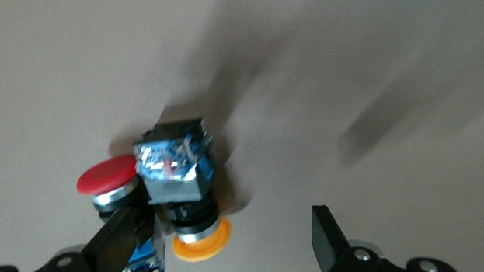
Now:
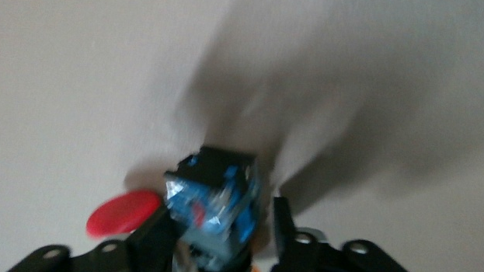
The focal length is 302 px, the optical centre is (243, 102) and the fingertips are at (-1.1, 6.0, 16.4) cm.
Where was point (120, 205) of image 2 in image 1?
[104, 169]
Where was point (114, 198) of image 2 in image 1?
[99, 163]
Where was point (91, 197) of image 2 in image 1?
[79, 165]
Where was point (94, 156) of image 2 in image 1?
[80, 127]
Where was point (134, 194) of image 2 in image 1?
[116, 159]
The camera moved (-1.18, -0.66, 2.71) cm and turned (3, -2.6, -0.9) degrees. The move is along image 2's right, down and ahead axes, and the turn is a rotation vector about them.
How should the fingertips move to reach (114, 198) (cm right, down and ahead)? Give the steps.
Same point in image 1: (99, 163)
Lens distortion: small
Corrected for the turn = (99, 163) rotated by (-3, 2.6, 0.9) degrees = (113, 176)
Parallax in y = 176 - 198 = -22 px
Pixels from centre = 176 - 102 = 74 px
Depth = (focal length * move down - pixels from centre * move ahead) / parallax = (302 * (-0.66) - 74 * 2.71) / (-22) = (-199.32 - 200.54) / (-22) = -399.86 / (-22) = 18.2 cm
Right of the camera = (x - centre x) * depth / focal length = (114 - 243) * 18.2 / 302 = -7.8 cm
Down from the camera = (y - centre y) * depth / focal length = (198 - 102) * 18.2 / 302 = 5.8 cm
Offset = (right, down, depth) - fingertips = (-7.8, 5.8, 18.2) - (-1.1, 6.0, 16.4) = (-6.7, -0.2, 1.8) cm
Would closing now pinch that exact spot? no
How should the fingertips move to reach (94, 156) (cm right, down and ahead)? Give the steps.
Same point in image 1: (80, 127)
Lens distortion: small
Corrected for the turn = (80, 127) rotated by (-3, 2.6, 0.9) degrees = (96, 140)
Parallax in y = 140 - 156 = -16 px
Pixels from centre = 140 - 102 = 38 px
Depth = (focal length * move down - pixels from centre * move ahead) / parallax = (302 * (-0.66) - 38 * 2.71) / (-16) = (-199.32 - 102.98) / (-16) = -302.3 / (-16) = 18.9 cm
Right of the camera = (x - centre x) * depth / focal length = (94 - 243) * 18.9 / 302 = -9.3 cm
Down from the camera = (y - centre y) * depth / focal length = (156 - 102) * 18.9 / 302 = 3.4 cm
Offset = (right, down, depth) - fingertips = (-9.3, 3.4, 18.9) - (-1.1, 6.0, 16.4) = (-8.2, -2.6, 2.5) cm
Would closing now pinch that exact spot? no
